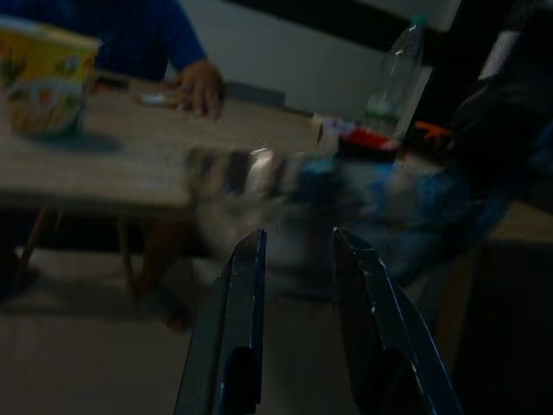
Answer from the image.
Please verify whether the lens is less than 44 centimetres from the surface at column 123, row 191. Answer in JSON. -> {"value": true}
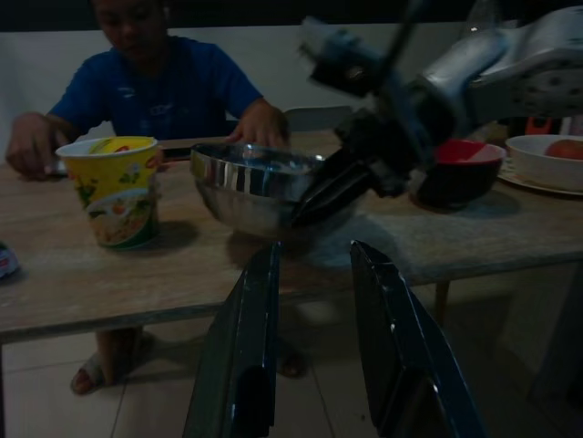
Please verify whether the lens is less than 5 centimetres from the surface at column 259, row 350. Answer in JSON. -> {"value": false}
